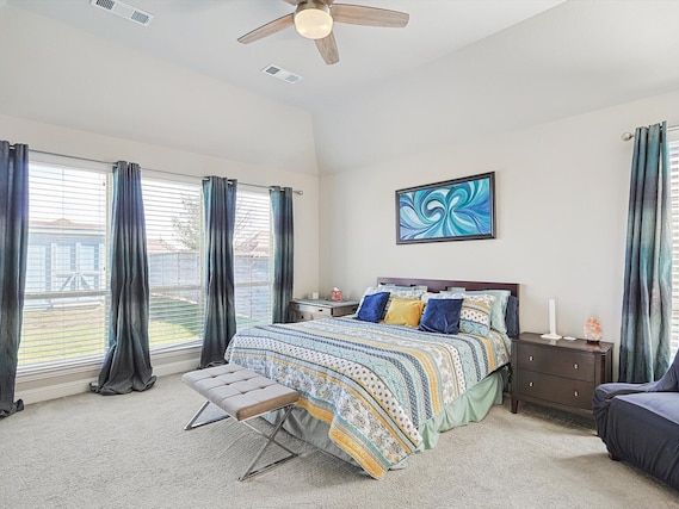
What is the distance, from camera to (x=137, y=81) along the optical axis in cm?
372

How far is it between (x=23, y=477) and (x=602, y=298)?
14.7 ft

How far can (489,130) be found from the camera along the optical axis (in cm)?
403

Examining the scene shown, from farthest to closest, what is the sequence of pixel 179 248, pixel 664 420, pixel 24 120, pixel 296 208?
1. pixel 296 208
2. pixel 179 248
3. pixel 24 120
4. pixel 664 420

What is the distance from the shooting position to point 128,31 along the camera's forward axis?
10.5ft

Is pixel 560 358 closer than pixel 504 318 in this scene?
Yes

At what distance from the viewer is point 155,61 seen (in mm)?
3635

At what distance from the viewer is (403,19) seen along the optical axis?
2.36 m

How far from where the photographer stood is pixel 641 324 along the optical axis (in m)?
3.00

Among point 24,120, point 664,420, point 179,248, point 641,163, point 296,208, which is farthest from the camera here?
point 296,208

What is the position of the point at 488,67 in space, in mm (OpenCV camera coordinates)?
(1336, -1677, 3433)

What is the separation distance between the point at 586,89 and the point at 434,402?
2.89 metres

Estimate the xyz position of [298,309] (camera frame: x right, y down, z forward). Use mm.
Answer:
(-574, 779, 5466)

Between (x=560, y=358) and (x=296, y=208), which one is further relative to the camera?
(x=296, y=208)

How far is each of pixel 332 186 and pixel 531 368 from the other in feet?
12.3

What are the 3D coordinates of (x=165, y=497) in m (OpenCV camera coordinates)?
(-1.00, 1.40, 2.22)

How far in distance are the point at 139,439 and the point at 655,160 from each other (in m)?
4.51

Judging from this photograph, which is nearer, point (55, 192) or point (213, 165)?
point (55, 192)

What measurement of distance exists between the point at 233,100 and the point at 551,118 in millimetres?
3309

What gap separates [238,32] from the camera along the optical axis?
3.17 metres

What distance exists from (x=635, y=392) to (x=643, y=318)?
740mm

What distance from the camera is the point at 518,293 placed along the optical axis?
3843 millimetres

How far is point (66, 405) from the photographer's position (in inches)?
141
